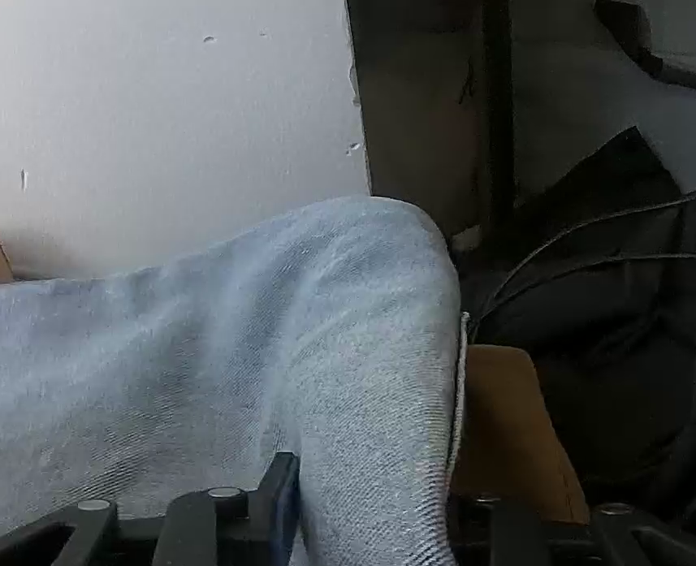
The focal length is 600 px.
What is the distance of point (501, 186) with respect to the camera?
1.504 feet

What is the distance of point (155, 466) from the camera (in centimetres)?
15.0

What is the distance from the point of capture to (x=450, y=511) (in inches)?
3.59

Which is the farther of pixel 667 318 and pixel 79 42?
pixel 667 318

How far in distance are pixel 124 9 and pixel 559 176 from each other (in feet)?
1.165

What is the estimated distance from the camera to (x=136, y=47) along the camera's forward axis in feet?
0.900

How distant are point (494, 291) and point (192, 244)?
0.175 m

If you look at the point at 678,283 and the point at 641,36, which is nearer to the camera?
the point at 678,283

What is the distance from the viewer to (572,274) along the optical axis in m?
0.349

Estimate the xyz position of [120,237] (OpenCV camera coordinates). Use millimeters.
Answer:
(-125, -26, 320)

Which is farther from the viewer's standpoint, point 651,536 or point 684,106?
point 684,106

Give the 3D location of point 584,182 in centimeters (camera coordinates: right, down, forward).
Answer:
(18.6, -8.2, 45.3)

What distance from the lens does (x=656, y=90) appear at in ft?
1.393

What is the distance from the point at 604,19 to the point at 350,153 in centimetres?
27.9

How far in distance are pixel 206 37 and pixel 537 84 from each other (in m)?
0.287

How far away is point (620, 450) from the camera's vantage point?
0.853 feet

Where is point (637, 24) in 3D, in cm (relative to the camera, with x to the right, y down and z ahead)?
(22.9, -21.1, 41.9)

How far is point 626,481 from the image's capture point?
23.4 cm

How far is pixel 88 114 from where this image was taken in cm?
28.7

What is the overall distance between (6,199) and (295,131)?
16.7 centimetres

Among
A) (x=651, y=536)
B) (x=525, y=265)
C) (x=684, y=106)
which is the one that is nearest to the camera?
(x=651, y=536)

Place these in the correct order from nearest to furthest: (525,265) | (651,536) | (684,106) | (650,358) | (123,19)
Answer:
1. (651,536)
2. (123,19)
3. (650,358)
4. (525,265)
5. (684,106)

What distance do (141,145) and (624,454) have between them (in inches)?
11.15
